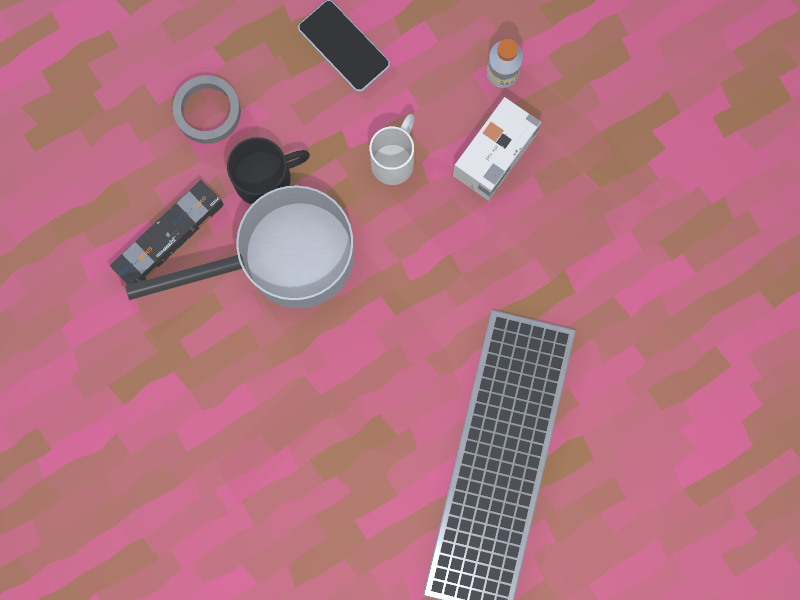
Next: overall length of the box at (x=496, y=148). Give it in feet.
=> The real-world length of the box at (x=496, y=148) comes to approximately 0.5 ft.
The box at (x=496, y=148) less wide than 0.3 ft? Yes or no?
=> yes
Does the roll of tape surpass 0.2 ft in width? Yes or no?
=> yes
